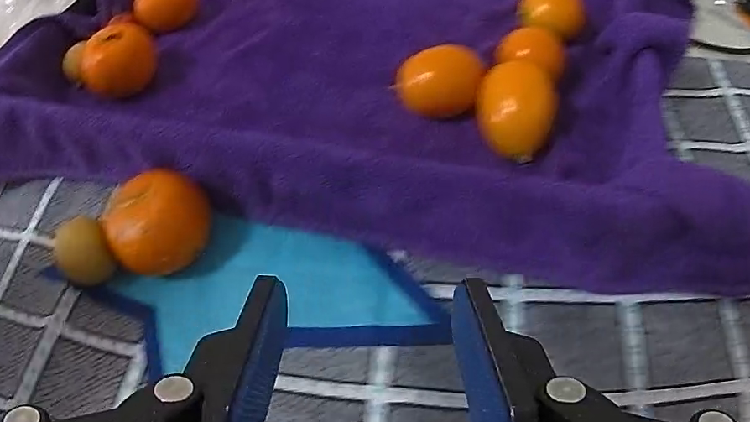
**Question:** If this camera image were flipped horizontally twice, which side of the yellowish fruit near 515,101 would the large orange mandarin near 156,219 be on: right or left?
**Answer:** left

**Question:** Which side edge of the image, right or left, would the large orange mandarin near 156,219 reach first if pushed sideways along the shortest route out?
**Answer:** left

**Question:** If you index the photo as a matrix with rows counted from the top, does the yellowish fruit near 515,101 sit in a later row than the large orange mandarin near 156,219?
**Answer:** no

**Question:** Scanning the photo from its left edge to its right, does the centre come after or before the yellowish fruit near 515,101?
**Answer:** before

